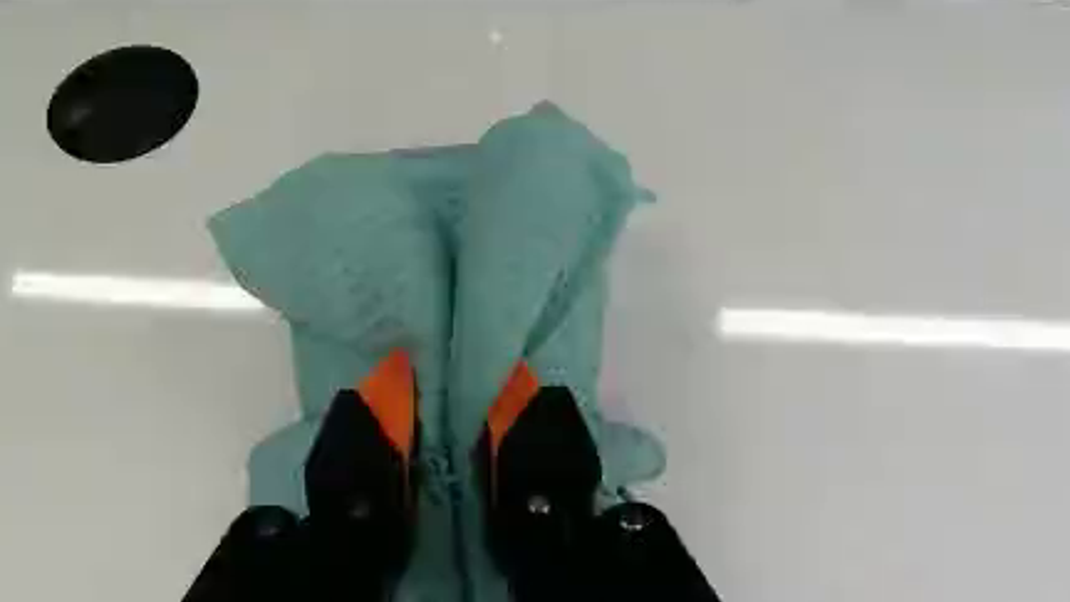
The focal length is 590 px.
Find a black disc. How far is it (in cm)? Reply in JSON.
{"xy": [122, 105], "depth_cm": 35.4}
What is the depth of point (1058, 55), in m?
0.354
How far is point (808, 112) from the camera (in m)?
0.340
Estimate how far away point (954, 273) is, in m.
0.293
